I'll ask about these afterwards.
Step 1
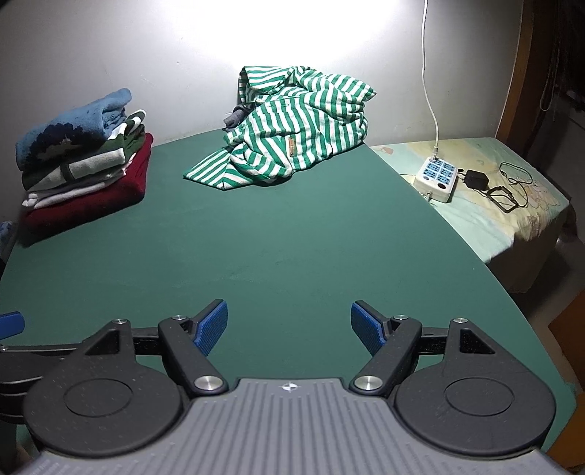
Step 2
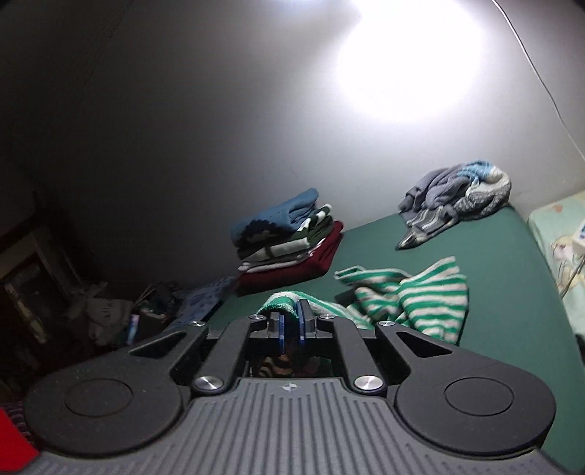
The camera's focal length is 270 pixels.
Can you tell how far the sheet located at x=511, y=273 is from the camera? approximately 29.0 centimetres
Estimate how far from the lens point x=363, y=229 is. approximately 73.6 centimetres
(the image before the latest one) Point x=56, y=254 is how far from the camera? approximately 32.2 centimetres
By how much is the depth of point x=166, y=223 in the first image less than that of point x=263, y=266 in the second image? 34.0 centimetres
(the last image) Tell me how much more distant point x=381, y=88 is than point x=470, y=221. approximately 11.9 centimetres
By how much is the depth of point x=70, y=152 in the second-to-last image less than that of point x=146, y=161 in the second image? 69.4 centimetres
